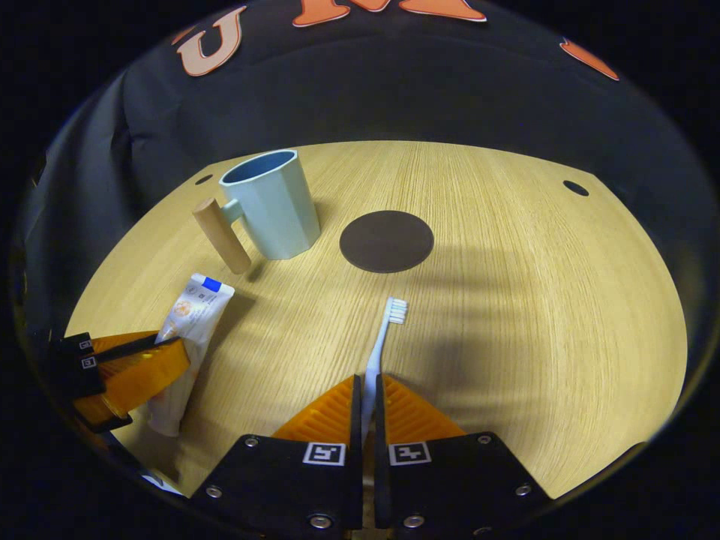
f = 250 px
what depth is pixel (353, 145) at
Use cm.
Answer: 41.9 centimeters
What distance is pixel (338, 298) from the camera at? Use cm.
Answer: 18.0 centimeters
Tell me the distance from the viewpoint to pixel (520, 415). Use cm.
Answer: 9.6 centimeters
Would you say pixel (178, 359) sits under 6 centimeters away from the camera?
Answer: nope
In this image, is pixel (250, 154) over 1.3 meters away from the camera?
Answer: nope
